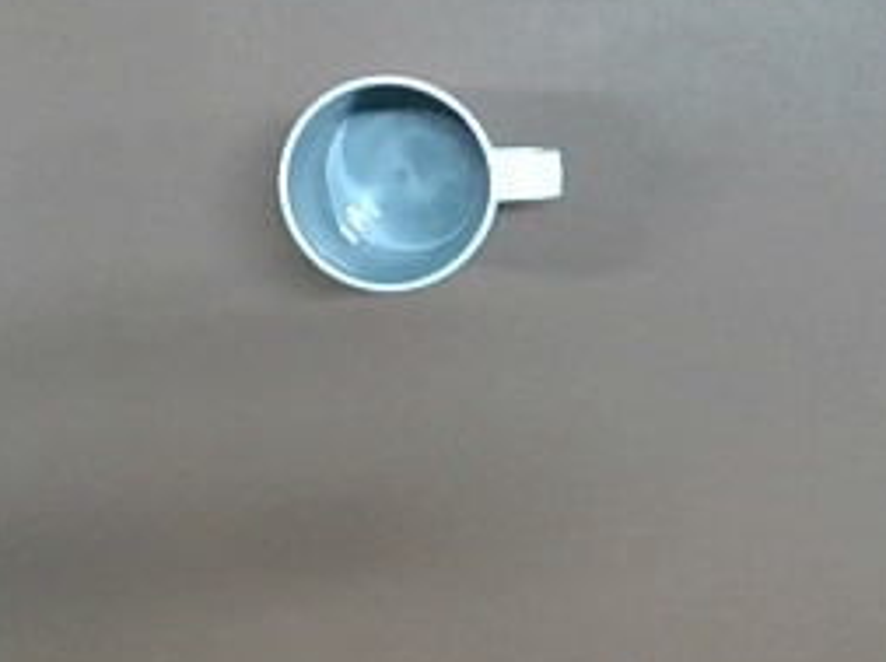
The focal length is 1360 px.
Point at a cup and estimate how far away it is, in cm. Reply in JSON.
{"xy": [397, 187], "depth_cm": 60.5}
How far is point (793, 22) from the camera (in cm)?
58.9
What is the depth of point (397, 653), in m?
0.654
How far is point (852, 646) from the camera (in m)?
0.647
